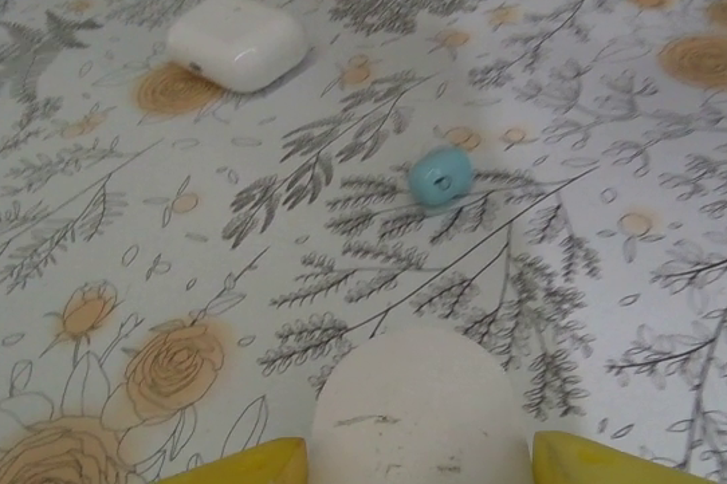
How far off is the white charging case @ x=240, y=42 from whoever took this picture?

~0.207 m.

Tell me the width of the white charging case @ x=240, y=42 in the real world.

~0.054 m.

